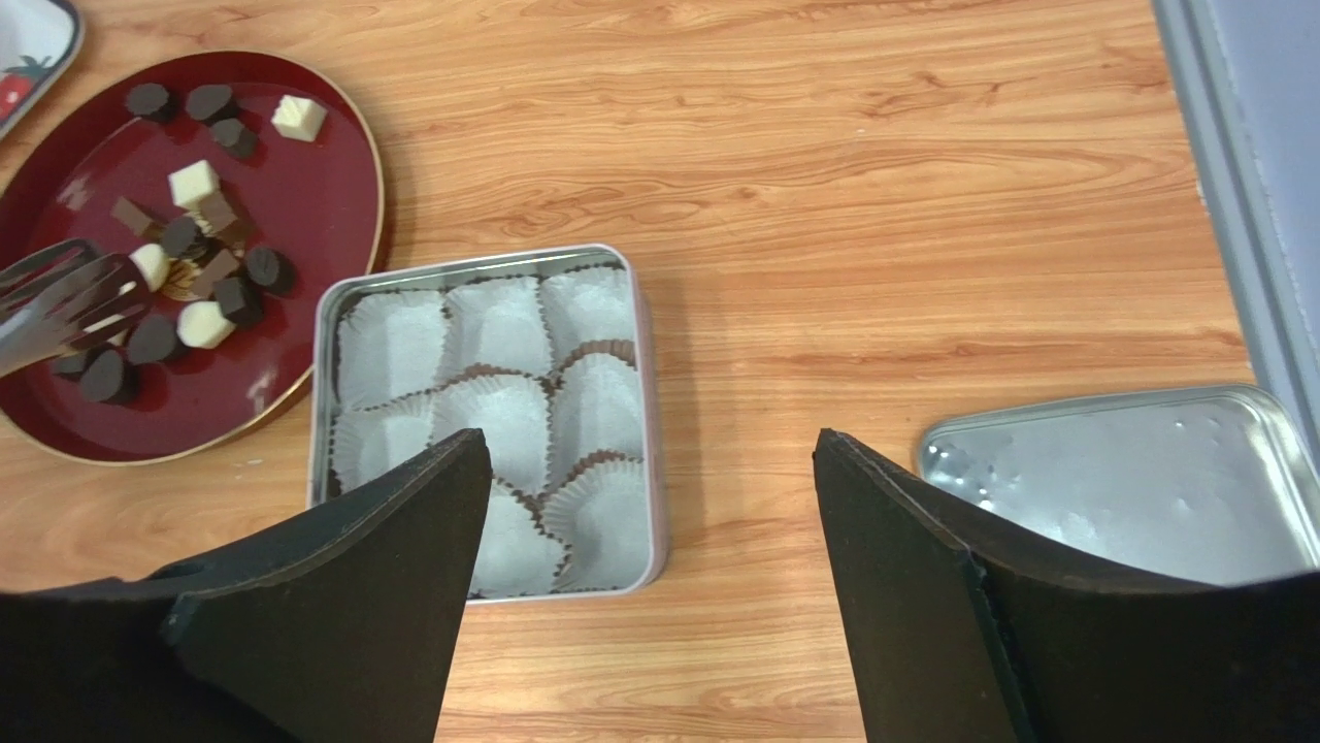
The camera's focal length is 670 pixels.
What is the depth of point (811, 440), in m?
0.374
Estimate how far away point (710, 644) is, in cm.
35.3
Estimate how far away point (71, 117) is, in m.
0.482
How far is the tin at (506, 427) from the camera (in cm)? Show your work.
Physical span ≈ 18.7 cm
Edges: (311, 445), (655, 415)
Span in the image = √((655 - 311)² + (445 - 415)²) = 345 px
Distance = focal length × physical span / span in the image = 670 × 18.7 / 345 = 36.3 cm
